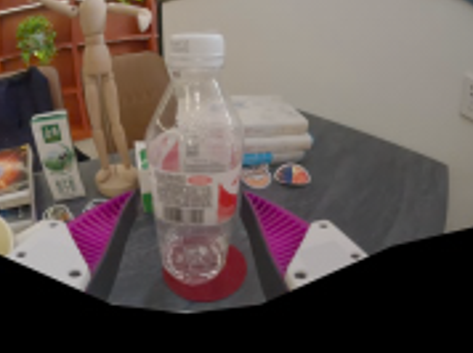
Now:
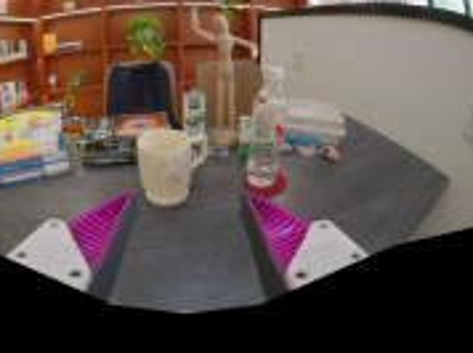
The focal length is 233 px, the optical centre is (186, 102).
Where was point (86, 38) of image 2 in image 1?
out of view
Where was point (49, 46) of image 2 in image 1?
out of view
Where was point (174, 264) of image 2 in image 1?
out of view
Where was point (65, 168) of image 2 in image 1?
out of view
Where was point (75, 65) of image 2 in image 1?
out of view
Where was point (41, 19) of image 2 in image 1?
out of view
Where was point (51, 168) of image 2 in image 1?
out of view
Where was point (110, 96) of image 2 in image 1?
out of view
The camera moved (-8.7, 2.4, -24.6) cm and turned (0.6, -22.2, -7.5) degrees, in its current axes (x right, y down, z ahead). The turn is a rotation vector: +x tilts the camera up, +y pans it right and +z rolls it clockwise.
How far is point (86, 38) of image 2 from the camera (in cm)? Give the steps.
Same point in image 1: out of view, so can't triangulate
Depth ≈ 241.9 cm
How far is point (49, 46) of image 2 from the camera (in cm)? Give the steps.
Same point in image 1: out of view, so can't triangulate
Depth ≈ 226.6 cm
